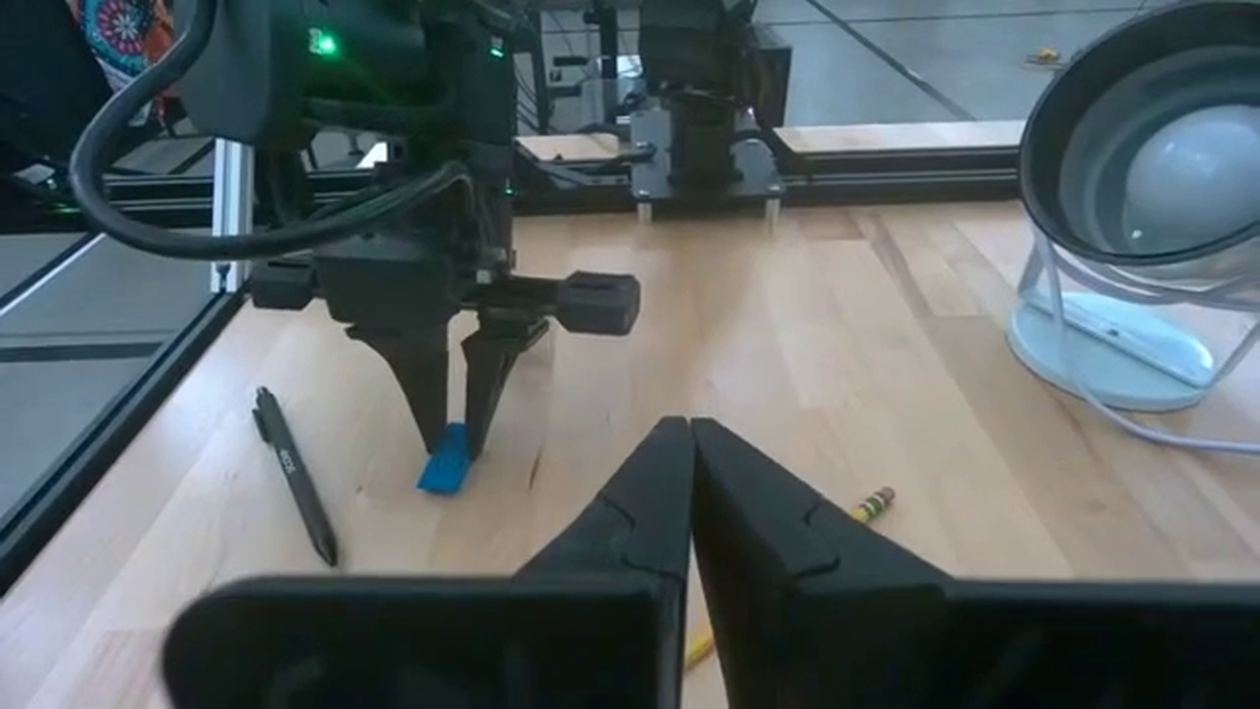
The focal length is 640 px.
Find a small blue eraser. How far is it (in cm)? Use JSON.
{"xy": [443, 473], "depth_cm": 32.0}
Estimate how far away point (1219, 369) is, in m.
0.33
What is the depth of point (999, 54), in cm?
358.7
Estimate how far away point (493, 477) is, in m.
0.32
